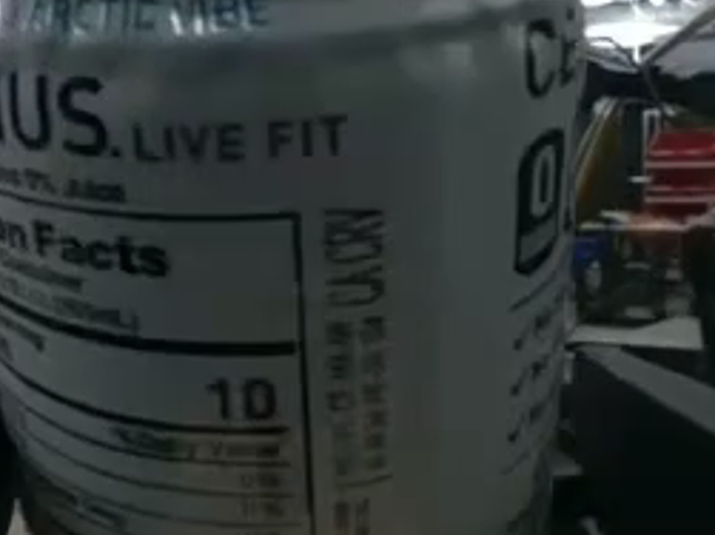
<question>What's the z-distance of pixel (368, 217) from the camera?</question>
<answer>~2.7 in.</answer>
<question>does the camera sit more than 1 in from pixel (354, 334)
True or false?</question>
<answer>True.</answer>
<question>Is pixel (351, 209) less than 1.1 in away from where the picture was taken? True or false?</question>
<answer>False.</answer>
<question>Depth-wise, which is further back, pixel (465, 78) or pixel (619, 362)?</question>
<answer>Pixel (619, 362).</answer>
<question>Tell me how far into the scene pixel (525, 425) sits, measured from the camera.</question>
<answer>~3.3 in.</answer>
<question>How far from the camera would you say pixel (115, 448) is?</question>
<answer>~2.9 in.</answer>
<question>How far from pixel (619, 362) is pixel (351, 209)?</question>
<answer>~1.9 in.</answer>
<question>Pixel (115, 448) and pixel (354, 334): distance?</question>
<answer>~0.9 in.</answer>
